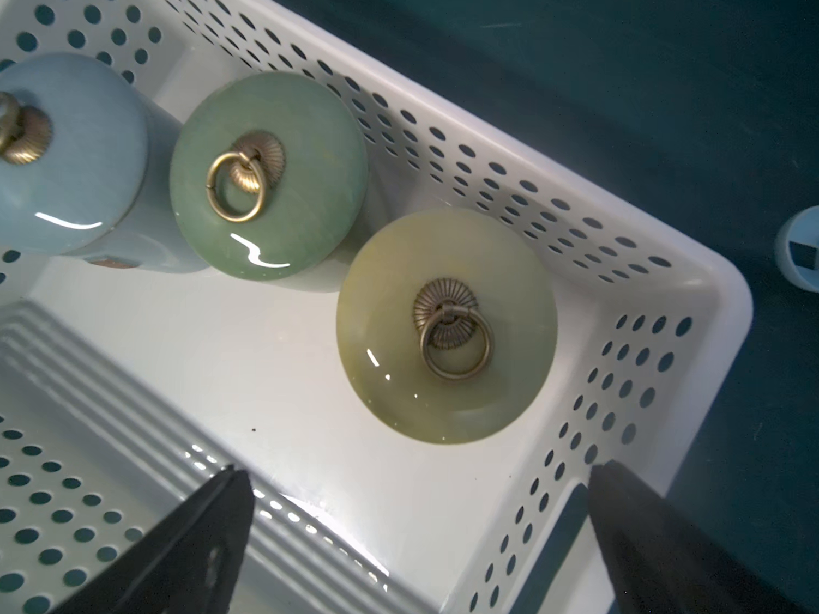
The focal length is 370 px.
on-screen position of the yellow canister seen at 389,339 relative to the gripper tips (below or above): above
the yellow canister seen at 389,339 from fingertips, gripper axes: left: 0.009 metres, up: 0.016 metres, forward: 0.045 metres
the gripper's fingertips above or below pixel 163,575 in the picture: above
